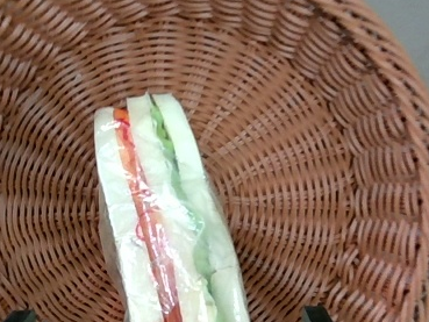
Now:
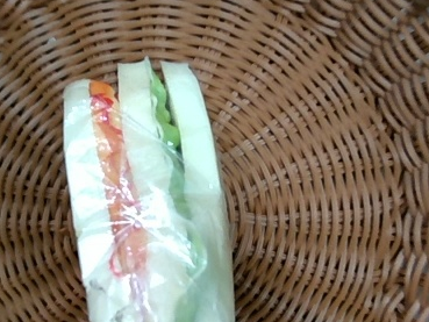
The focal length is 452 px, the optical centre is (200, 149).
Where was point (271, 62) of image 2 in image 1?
[244, 81]
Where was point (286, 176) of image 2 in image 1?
[261, 166]
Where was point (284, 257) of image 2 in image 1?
[264, 228]
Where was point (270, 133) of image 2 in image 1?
[247, 135]
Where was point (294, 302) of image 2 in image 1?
[275, 262]
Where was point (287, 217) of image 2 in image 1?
[265, 198]
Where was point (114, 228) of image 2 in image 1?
[137, 211]
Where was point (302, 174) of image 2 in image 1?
[274, 165]
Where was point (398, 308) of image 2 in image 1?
[354, 261]
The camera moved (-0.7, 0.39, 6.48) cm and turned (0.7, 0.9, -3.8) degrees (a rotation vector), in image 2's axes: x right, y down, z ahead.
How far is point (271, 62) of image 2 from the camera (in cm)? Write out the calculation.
Same point in image 1: (244, 81)
Lens distortion: small
Corrected for the turn = (244, 81) rotated by (-0.7, -0.9, 3.8) degrees = (241, 90)
Disparity in x = 241 - 271 = -30 px
Pixels from centre = 241 - 200 = 41 px
Depth = (focal length × move right - pixels from centre × move ahead) / disparity = (452 × (-0.7) - 41 × 6.48) / (-30) = (-316.4 - 265.68) / (-30) = -582.08 / (-30) = 19.4 cm
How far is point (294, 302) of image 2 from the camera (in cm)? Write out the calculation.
Same point in image 1: (275, 262)
Lens distortion: small
Corrected for the turn = (275, 262) rotated by (-0.7, -0.9, 3.8) degrees = (260, 272)
Disparity in x = 260 - 294 = -34 px
Pixels from centre = 260 - 200 = 60 px
Depth = (focal length × move right - pixels from centre × move ahead) / disparity = (452 × (-0.7) - 60 × 6.48) / (-34) = (-316.4 - 388.8) / (-34) = -705.2 / (-34) = 20.7 cm
